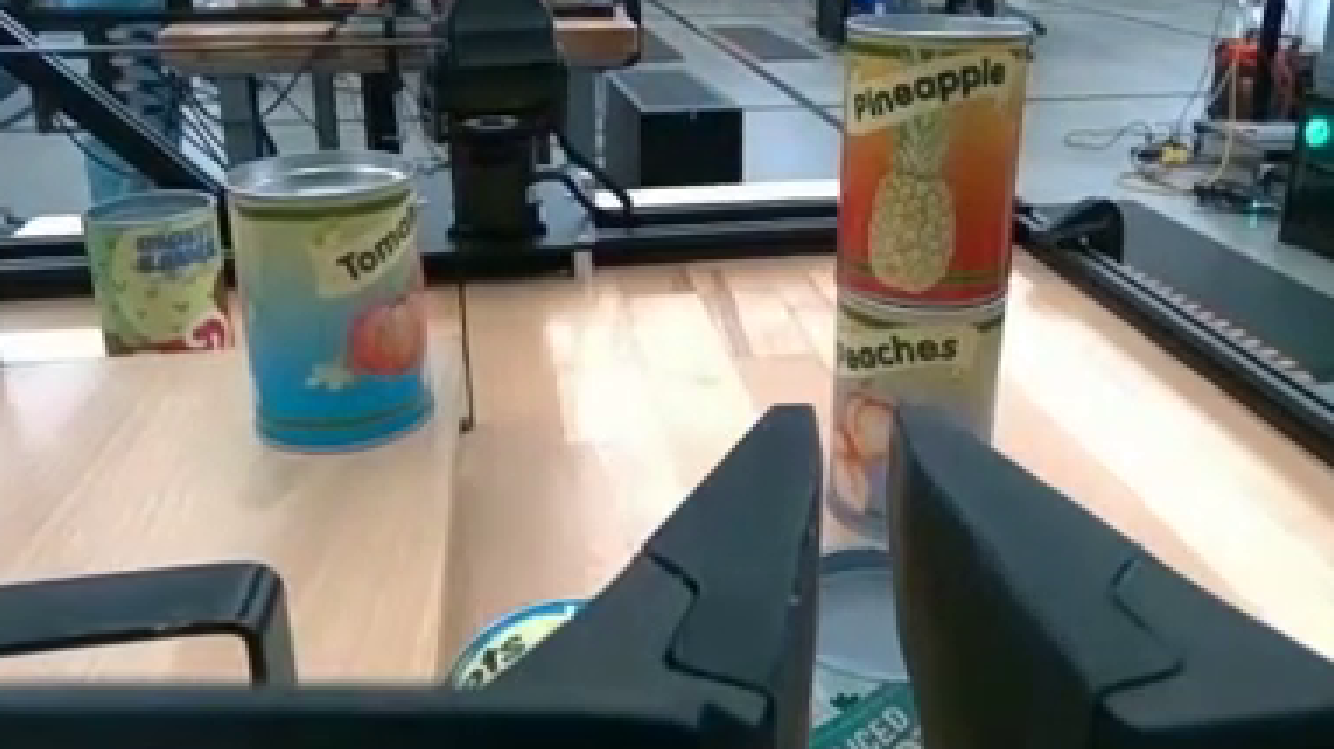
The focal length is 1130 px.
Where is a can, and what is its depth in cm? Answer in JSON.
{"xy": [320, 204], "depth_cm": 40.0}
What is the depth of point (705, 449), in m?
0.523
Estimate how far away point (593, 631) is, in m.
0.064
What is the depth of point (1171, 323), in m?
0.651
